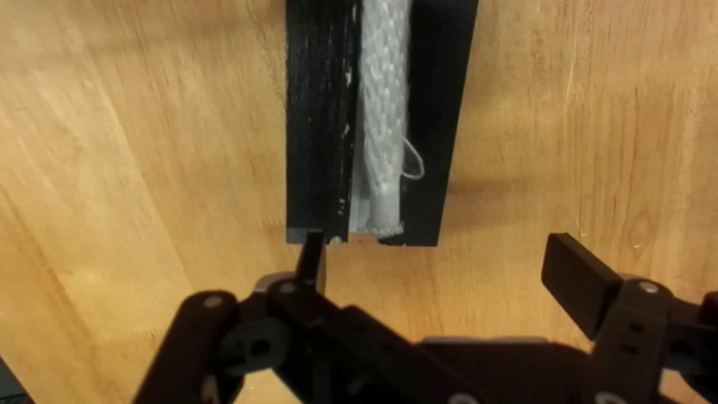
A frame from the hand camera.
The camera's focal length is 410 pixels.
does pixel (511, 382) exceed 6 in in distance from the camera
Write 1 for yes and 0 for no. 0
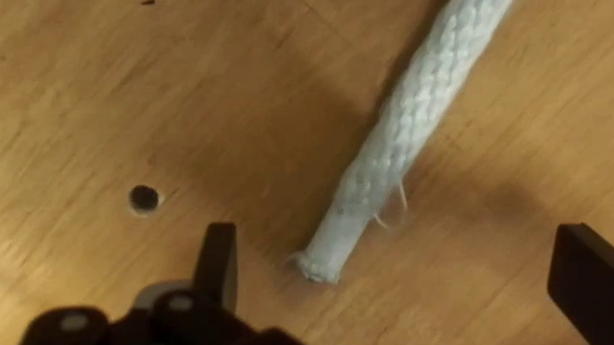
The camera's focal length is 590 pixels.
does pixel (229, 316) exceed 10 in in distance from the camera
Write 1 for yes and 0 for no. 0
